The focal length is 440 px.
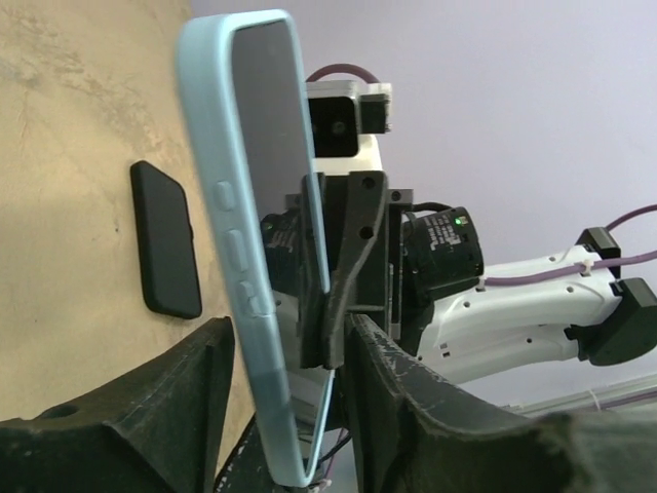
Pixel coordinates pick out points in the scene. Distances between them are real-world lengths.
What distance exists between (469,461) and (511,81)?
0.791 metres

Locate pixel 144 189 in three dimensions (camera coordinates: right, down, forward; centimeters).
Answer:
(-16.9, -5.2, 39.8)

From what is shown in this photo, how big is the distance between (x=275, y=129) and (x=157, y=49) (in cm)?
52.0

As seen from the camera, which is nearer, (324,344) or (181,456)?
(181,456)

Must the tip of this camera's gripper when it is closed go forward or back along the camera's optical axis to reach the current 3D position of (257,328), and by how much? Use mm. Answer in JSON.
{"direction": "back", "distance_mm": 33}

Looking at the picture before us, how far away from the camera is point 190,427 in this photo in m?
0.090

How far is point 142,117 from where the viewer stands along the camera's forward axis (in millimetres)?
463

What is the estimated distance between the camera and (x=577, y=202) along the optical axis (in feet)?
2.429

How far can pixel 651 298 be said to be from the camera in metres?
0.384

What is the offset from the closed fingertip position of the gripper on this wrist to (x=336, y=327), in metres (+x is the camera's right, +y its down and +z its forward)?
(0.016, 0.006, 0.031)

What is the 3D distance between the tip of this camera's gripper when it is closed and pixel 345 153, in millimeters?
157

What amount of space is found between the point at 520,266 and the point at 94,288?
359 millimetres

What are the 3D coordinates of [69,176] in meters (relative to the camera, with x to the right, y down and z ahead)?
(-0.196, -0.053, 0.325)

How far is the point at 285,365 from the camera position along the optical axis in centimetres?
12.6

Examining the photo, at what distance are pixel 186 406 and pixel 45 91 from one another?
1.125ft

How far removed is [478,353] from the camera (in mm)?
469

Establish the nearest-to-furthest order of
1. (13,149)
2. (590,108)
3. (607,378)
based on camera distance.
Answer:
(13,149)
(590,108)
(607,378)

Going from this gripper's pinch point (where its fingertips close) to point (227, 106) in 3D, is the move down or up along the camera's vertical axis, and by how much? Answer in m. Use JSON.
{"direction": "up", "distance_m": 0.055}

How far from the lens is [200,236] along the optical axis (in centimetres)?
49.9

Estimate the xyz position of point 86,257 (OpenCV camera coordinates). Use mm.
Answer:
(-176, 8, 314)

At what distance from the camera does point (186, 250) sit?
43.4cm

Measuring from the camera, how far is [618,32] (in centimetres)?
69.2

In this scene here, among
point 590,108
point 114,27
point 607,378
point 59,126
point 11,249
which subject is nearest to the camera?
point 11,249

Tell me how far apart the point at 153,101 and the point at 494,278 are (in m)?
0.414

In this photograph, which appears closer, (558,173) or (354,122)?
(354,122)

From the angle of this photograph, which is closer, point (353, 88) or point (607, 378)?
point (353, 88)

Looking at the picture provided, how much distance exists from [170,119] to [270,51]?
44.9 cm
